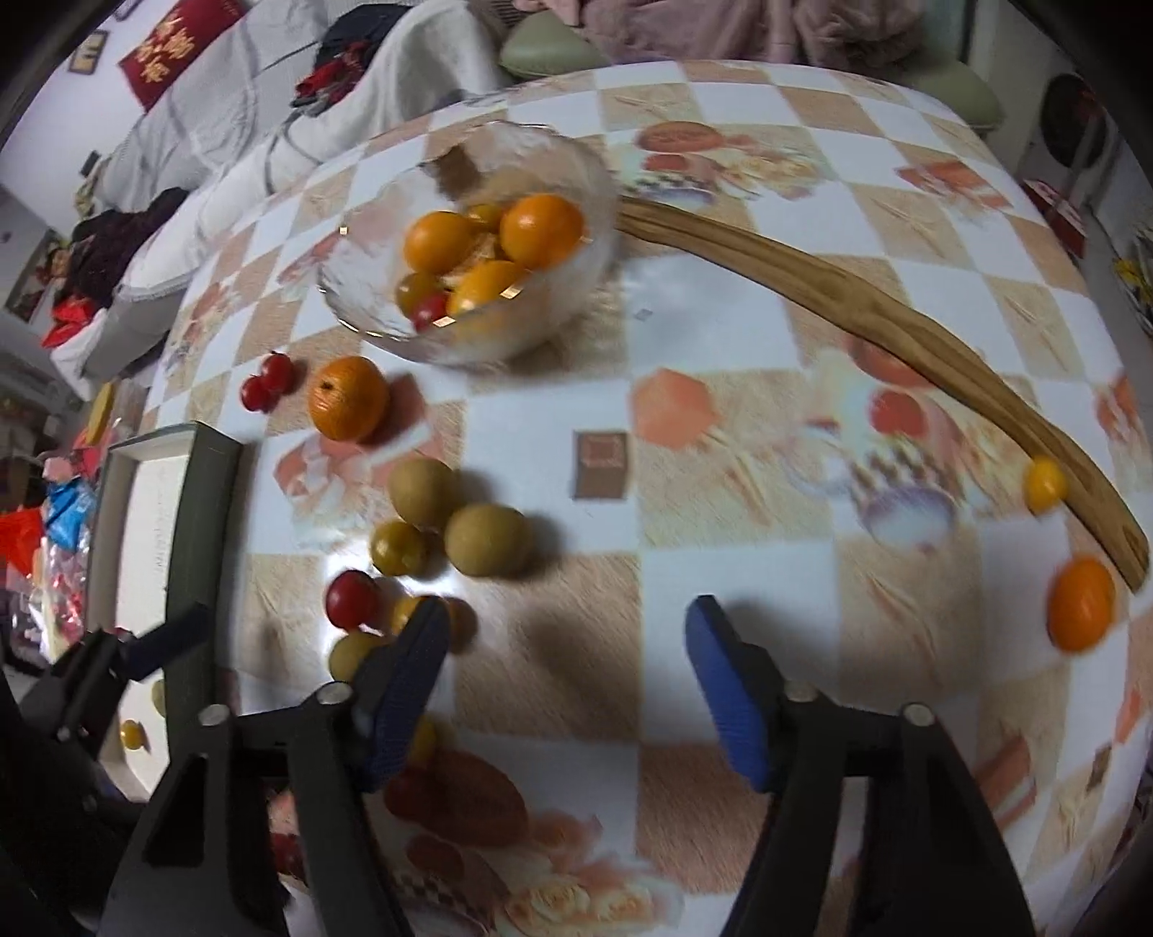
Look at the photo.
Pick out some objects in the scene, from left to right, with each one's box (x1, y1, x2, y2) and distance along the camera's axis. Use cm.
- red cherry tomato: [240, 376, 277, 413], 20.1 cm
- red cherry tomato: [261, 352, 295, 395], 19.7 cm
- clear glass bowl: [317, 120, 618, 365], 17.2 cm
- red cherry tomato: [325, 569, 380, 631], 14.5 cm
- red cherry tomato: [384, 768, 437, 824], 12.1 cm
- orange tangerine: [404, 210, 476, 275], 16.7 cm
- yellow cherry tomato: [406, 714, 438, 769], 12.8 cm
- red cherry tomato: [411, 291, 448, 332], 16.6 cm
- orange tangerine: [448, 260, 526, 317], 14.5 cm
- yellow cherry tomato: [466, 203, 504, 234], 17.5 cm
- orange tangerine: [500, 193, 584, 270], 15.2 cm
- red cherry tomato: [869, 390, 927, 439], 13.1 cm

